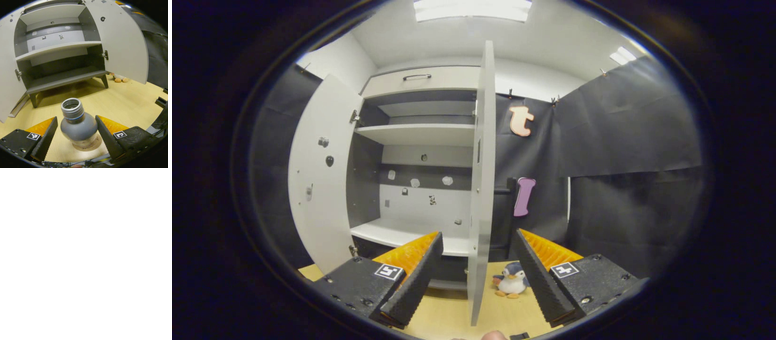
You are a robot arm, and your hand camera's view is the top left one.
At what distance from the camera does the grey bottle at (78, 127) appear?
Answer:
0.089m
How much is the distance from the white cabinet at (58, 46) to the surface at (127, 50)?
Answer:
0.283m
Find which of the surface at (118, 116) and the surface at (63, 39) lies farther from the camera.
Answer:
the surface at (63, 39)
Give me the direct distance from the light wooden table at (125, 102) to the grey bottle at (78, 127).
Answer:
0.297m
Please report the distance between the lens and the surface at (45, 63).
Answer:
0.488m
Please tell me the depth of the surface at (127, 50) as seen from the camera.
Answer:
0.220m
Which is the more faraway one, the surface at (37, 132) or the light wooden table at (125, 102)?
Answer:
the light wooden table at (125, 102)
